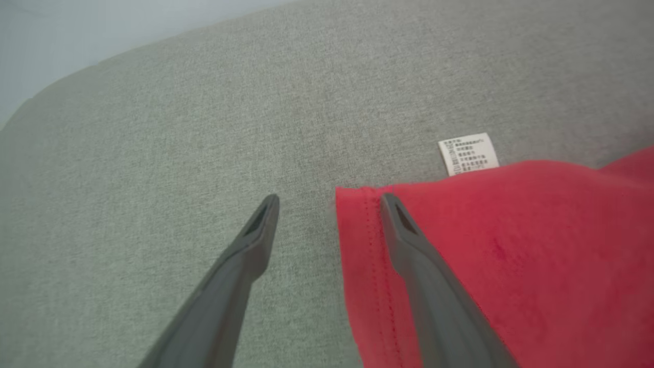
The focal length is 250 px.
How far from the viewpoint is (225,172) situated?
5.90 inches

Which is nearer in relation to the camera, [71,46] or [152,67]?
[152,67]

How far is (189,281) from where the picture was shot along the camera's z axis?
132 mm

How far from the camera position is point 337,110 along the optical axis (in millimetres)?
153

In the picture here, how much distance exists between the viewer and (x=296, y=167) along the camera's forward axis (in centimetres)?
14.3

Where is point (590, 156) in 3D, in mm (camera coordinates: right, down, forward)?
(139, -20, 124)

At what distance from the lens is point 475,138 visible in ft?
0.441

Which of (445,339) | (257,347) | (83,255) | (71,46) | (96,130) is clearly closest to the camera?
(445,339)

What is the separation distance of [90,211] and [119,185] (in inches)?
1.04

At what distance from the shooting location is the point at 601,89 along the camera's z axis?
0.135 meters

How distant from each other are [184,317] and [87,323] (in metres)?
0.139

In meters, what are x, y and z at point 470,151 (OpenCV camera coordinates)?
(0.077, -0.023, 0.132)

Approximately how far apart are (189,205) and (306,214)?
0.073 m

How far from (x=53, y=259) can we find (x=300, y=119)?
0.188 meters

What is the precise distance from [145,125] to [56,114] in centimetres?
11.4

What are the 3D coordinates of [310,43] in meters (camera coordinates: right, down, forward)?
(-0.012, -0.109, 0.178)

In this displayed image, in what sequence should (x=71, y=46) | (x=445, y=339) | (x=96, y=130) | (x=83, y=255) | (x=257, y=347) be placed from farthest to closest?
(x=71, y=46) → (x=96, y=130) → (x=83, y=255) → (x=257, y=347) → (x=445, y=339)

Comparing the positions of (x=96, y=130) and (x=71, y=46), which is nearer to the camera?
(x=96, y=130)

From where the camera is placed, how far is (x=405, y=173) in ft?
0.437

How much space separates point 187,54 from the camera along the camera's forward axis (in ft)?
0.651

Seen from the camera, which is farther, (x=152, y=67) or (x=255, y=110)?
(x=152, y=67)

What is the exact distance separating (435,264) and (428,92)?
0.378 ft

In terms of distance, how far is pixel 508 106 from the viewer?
138 mm
